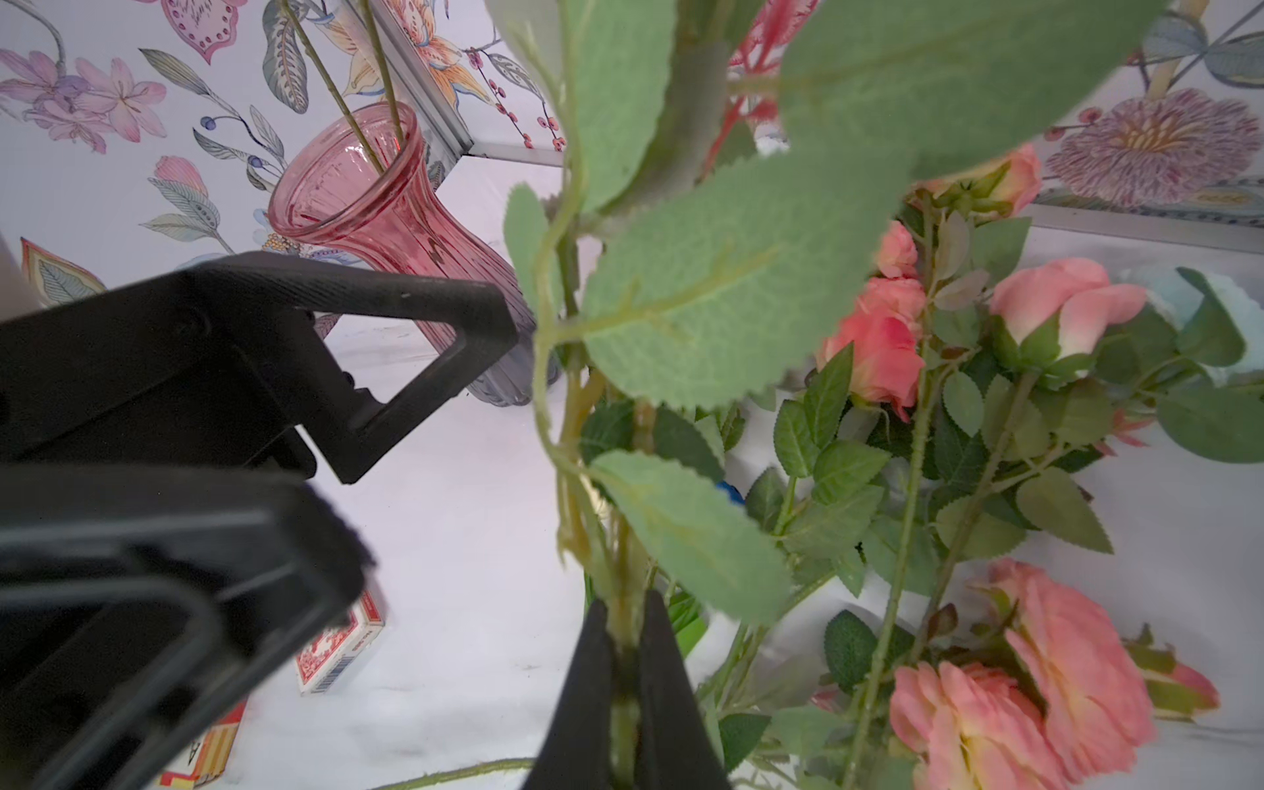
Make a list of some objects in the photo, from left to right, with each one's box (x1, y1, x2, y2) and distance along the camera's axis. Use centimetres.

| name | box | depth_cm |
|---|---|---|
| pink artificial flower | [76, 58, 166, 142] | 40.9 |
| pink artificial flower | [154, 156, 208, 197] | 45.7 |
| pink glass vase | [268, 103, 536, 406] | 27.3 |
| pink artificial flower | [817, 278, 926, 420] | 23.5 |
| pink artificial flower | [891, 662, 1067, 790] | 17.9 |
| pink artificial flower | [922, 143, 1042, 219] | 27.2 |
| pink artificial flower | [976, 558, 1157, 783] | 16.9 |
| pink artificial flower | [990, 258, 1146, 359] | 22.6 |

